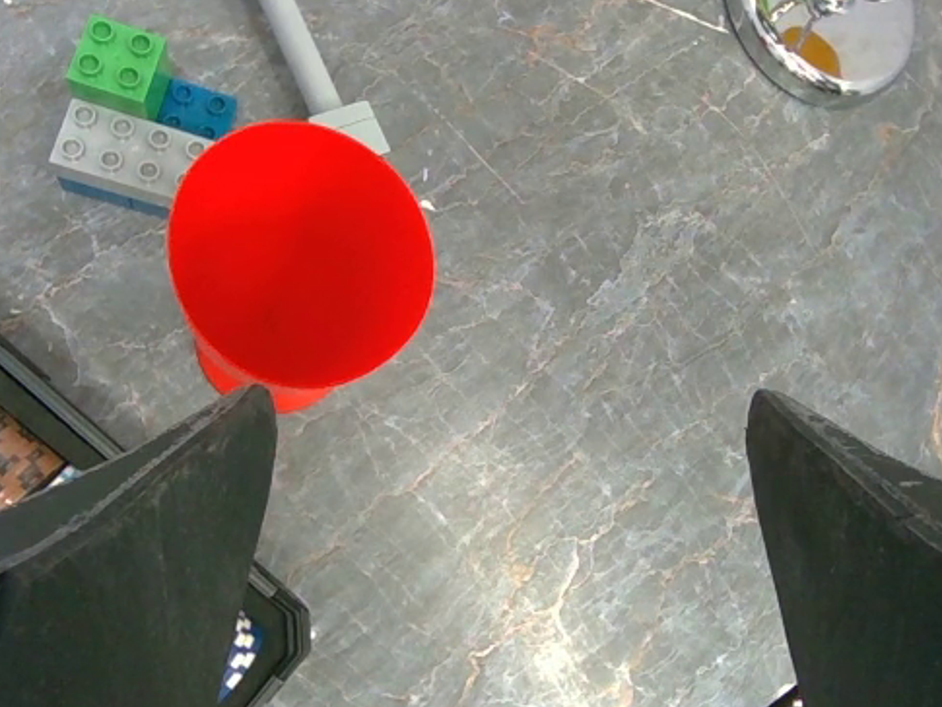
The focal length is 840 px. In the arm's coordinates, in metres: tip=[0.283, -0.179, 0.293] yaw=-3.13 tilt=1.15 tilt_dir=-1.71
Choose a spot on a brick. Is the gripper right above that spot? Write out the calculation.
Brick: pixel (119, 72)
Where the gripper would land: (332, 480)
Offset right in the picture ≈ -0.104 m
Offset up in the picture ≈ 0.164 m
Picture right, in the arm's axes = (cos(yaw), sin(yaw)) = (cos(-3.13), sin(-3.13)) = (-1.000, -0.012)
Picture up, in the arm's axes = (-sin(yaw), cos(yaw)) = (0.012, -1.000)
Move = offset right * picture right + offset up * picture up = -0.104 * (-1.000, -0.012) + 0.164 * (0.012, -1.000) = (0.106, -0.163) m
Target = tip + move = (0.283, -0.179) + (0.106, -0.163) = (0.389, -0.342) m
Length of the move = sqrt(0.106^2 + (-0.163)^2) = 0.194 m
Lined up (within 0.02 m)? 0.194 >= 0.02, so no
